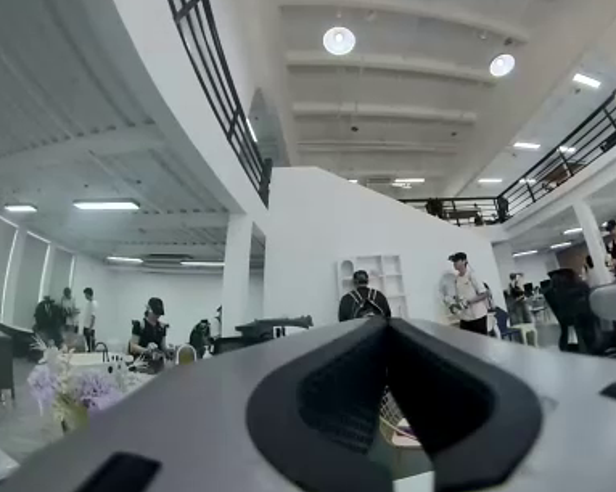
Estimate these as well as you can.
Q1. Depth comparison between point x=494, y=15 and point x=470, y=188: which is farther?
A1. point x=470, y=188

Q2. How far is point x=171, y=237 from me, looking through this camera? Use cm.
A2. 540 cm

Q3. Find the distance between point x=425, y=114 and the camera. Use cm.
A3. 588 cm

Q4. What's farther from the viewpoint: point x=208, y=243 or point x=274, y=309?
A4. point x=208, y=243

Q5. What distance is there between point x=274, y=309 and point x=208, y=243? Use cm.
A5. 276 cm

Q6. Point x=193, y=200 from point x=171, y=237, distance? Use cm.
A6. 230 cm

